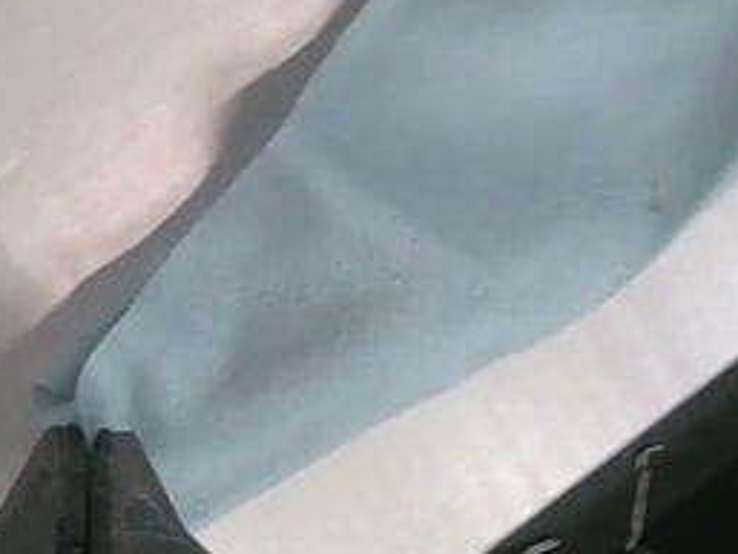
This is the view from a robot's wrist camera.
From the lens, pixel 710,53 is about 0.172 metres away.
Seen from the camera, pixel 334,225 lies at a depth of 0.157 metres.
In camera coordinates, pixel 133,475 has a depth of 0.123 metres.
